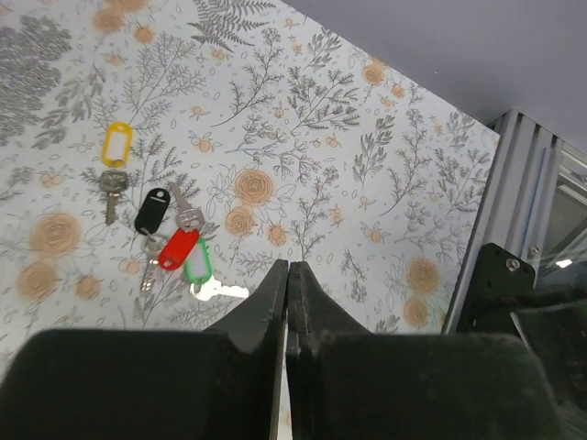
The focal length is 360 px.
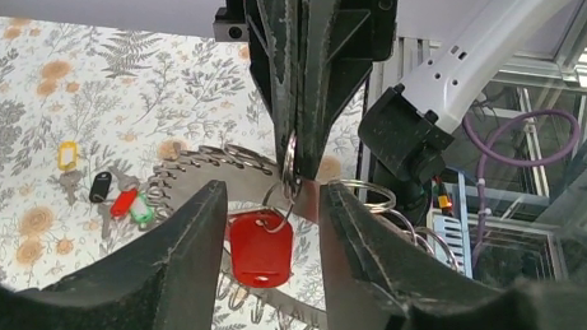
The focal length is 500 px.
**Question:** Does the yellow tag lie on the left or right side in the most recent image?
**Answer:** left

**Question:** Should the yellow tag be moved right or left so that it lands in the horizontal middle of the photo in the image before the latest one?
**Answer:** right

